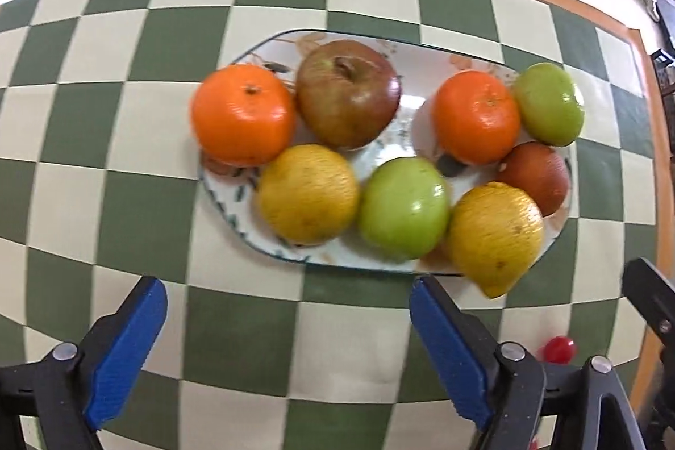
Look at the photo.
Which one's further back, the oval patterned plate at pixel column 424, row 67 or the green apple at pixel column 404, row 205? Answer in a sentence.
Between the oval patterned plate at pixel column 424, row 67 and the green apple at pixel column 404, row 205, the greater distance from the camera belongs to the oval patterned plate.
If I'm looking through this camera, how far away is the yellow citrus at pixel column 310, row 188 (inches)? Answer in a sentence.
From where the picture was taken, the yellow citrus at pixel column 310, row 188 is about 6.9 inches away.
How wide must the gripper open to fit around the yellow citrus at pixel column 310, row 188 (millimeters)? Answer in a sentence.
The estimated width of the yellow citrus at pixel column 310, row 188 is 53 millimeters.
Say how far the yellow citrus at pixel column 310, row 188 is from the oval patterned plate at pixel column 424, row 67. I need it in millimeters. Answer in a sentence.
The straight-line distance between the yellow citrus at pixel column 310, row 188 and the oval patterned plate at pixel column 424, row 67 is 132 millimeters.
